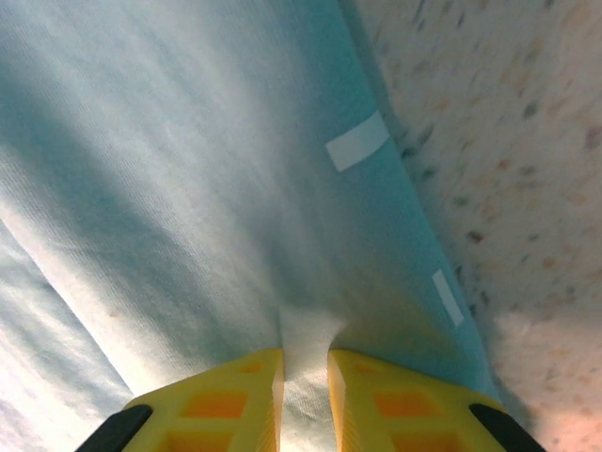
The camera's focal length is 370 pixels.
Q1. From the tips of the fingers, how far is it to the cloth located at <189, 233>?
A1. approx. 4.4cm

